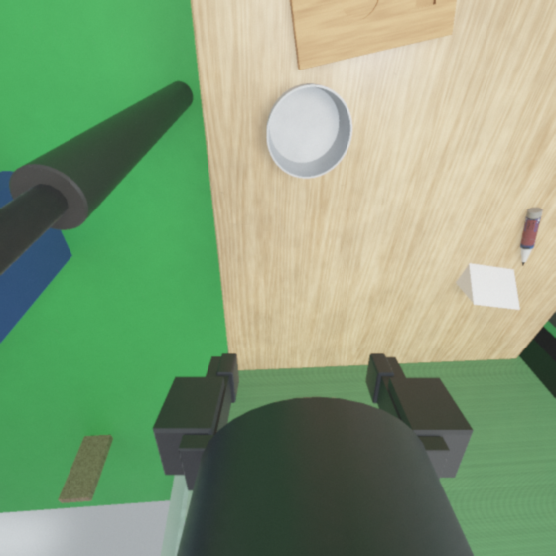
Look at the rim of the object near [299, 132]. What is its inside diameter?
About 9.3 cm.
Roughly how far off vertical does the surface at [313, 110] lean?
About 90°.
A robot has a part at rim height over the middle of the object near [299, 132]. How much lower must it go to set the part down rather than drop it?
About 4.3 cm.
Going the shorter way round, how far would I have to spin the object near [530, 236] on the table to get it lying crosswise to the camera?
About 71°.
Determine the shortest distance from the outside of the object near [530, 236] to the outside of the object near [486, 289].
About 1.7 cm.
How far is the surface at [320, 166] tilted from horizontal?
About 85°.
